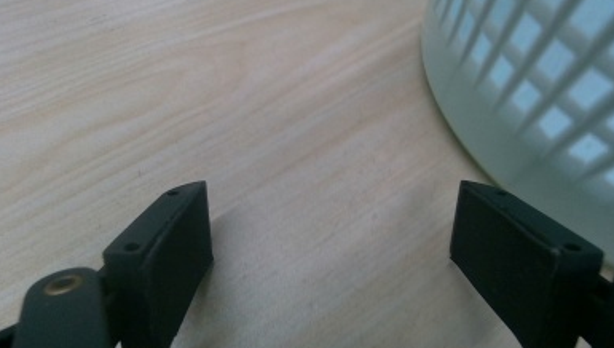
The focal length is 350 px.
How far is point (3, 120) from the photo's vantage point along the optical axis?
12.4 cm

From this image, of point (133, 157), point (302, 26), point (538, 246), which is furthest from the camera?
point (302, 26)

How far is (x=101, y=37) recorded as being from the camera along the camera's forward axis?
0.147 metres

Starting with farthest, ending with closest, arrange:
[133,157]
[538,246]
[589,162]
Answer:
1. [133,157]
2. [589,162]
3. [538,246]

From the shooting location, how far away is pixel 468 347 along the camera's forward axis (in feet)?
0.327

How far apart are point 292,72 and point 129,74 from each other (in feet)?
0.217

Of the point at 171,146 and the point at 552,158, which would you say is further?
the point at 171,146

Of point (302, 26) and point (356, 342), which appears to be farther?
point (302, 26)

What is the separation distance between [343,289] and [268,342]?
1.04 inches

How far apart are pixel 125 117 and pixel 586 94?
0.465 ft

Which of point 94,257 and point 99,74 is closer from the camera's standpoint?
point 94,257

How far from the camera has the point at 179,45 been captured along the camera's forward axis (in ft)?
0.486

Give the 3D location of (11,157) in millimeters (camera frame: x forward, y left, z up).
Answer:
(117, 103, 6)

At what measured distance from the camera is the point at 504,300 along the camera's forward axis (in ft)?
0.250

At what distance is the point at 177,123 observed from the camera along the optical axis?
0.129 meters

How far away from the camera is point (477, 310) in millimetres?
105

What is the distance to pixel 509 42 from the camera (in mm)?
97

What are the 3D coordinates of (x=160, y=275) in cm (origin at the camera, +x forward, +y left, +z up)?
(6.5, 2.8, -1.9)

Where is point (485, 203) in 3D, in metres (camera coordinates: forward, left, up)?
(0.082, -0.042, -0.007)

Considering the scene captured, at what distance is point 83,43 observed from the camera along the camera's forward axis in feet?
0.475

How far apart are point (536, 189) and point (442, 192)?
28 mm

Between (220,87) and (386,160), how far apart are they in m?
0.071
